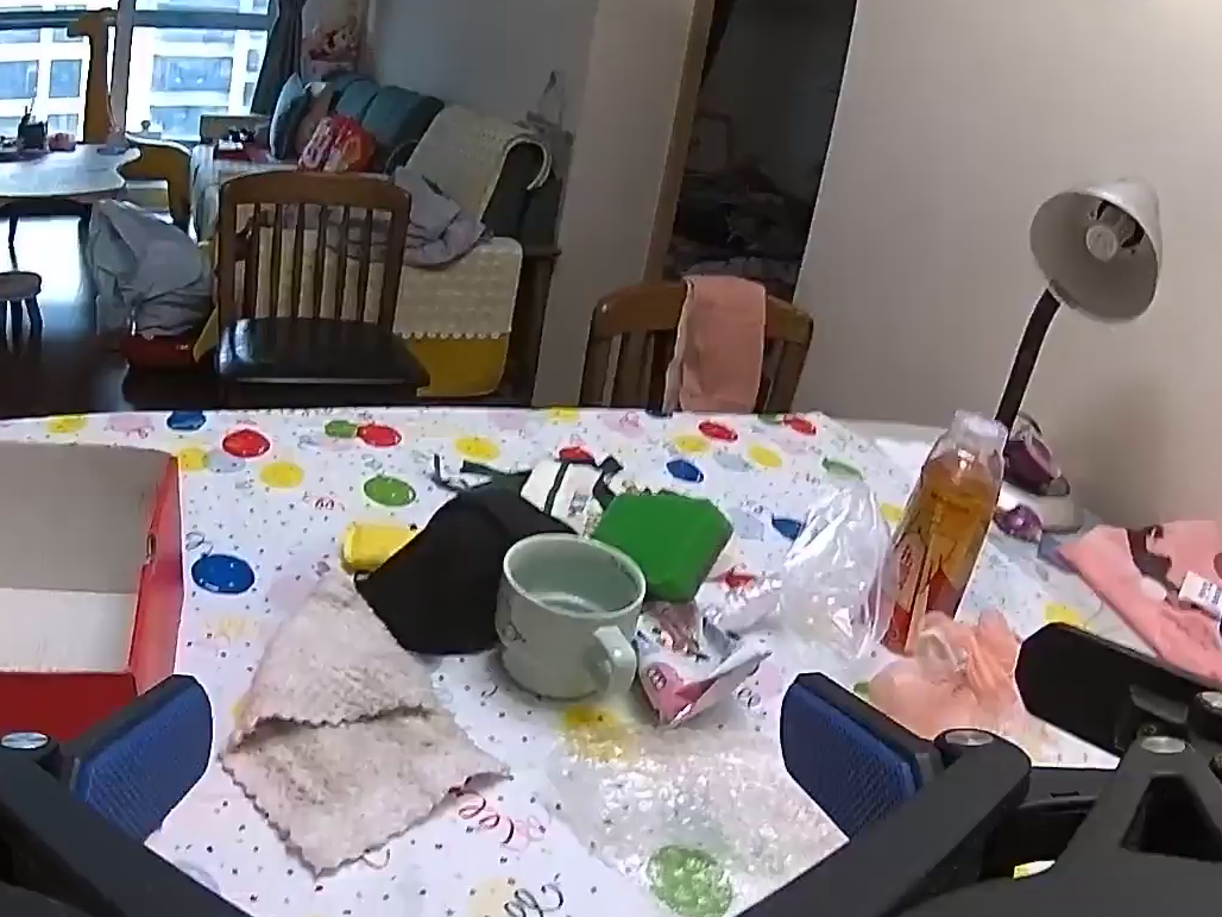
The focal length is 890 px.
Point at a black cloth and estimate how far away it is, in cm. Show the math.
Location: (436, 592)
Edge pixels: (396, 639), (542, 511)
Span in pixels = sqrt((542 - 396)**2 + (639 - 511)**2) = 194 px
Physical span ~ 12.4 cm
Distance = focal length * physical span / span in pixels = 890 * 12.4 / 194 = 56.9 cm
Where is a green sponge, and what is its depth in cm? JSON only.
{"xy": [674, 539], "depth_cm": 56.3}
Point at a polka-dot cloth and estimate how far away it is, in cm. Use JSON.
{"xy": [271, 485], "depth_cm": 70.7}
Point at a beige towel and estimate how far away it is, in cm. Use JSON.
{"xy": [344, 748], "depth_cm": 45.5}
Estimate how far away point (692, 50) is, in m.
2.216
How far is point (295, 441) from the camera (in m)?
0.780
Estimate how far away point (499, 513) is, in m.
0.553
